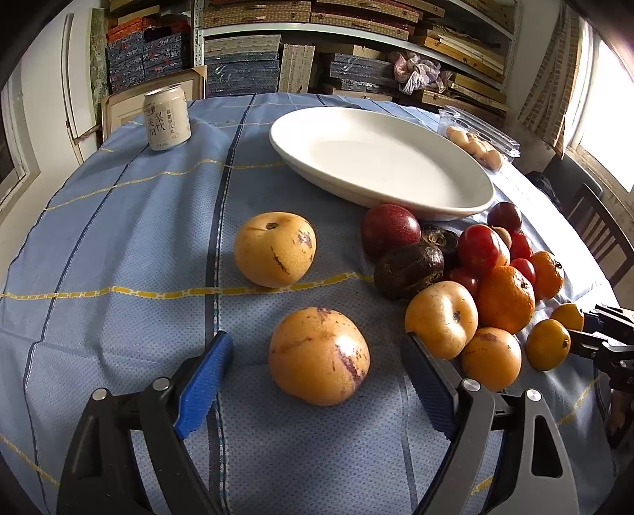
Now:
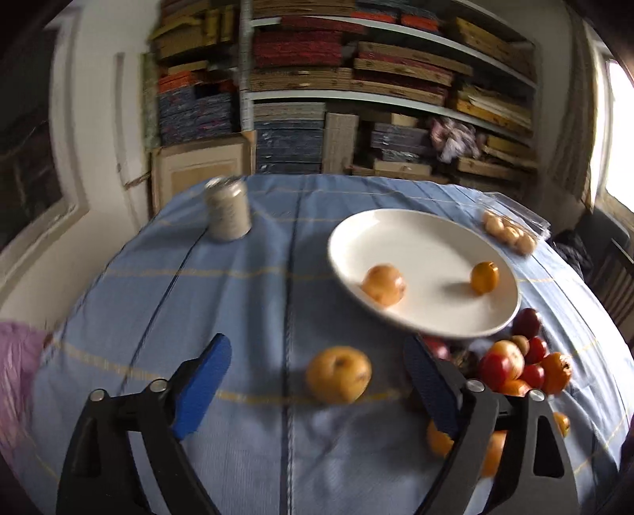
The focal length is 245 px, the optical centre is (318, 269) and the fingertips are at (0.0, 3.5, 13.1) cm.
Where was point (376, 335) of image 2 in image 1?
[329, 213]
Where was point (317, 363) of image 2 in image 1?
[245, 229]
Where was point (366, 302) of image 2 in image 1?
[316, 175]
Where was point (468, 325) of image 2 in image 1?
[440, 201]
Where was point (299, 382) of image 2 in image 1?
[229, 266]
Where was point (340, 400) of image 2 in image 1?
[279, 275]
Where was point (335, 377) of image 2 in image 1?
[266, 239]
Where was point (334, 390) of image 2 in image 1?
[267, 258]
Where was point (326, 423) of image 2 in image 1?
[265, 314]
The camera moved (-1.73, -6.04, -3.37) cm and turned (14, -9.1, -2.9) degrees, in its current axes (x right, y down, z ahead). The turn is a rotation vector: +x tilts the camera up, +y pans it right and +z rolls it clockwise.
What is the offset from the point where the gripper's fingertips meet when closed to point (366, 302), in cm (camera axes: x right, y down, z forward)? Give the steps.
Match in image 1: (316, 175)
Lens distortion: too large to triangulate
Depth by eye ≈ 21.3 cm
Right of the camera = (x - centre x) * depth / focal length = (366 - 318) * 21.3 / 245 = 4.2 cm
Down from the camera = (y - centre y) * depth / focal length = (302 - 269) * 21.3 / 245 = 2.9 cm
From the fingertips = (right, down, depth) - fingertips = (4.2, 2.9, 21.3) - (0.0, 3.5, 13.1) = (4.2, -0.6, 8.2) cm
Between the fingers? no
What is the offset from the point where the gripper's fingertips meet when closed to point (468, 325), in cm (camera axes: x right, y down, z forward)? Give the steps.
Match in image 1: (440, 201)
Lens distortion: too large to triangulate
Depth by eye ≈ 22.1 cm
Right of the camera ≈ 16.1 cm
Down from the camera ≈ 6.0 cm
From the fingertips = (right, down, depth) - fingertips = (16.1, 6.0, 22.1) - (0.0, 3.5, 13.1) = (16.1, 2.5, 9.0) cm
Between the fingers? no
